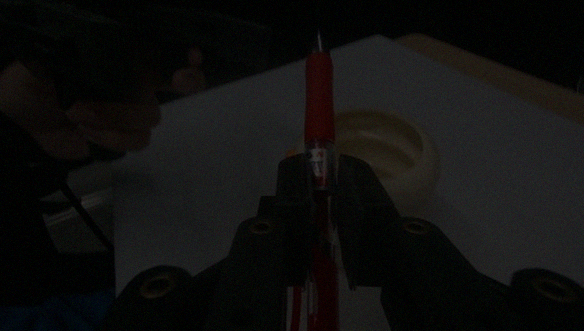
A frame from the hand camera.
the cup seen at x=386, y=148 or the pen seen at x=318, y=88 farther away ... the cup
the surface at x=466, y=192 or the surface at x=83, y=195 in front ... the surface at x=466, y=192
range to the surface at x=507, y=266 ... 231 mm
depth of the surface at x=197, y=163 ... 365 mm
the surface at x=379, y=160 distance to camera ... 252 mm
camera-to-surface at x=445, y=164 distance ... 315 mm
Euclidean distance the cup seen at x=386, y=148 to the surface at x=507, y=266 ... 130 mm
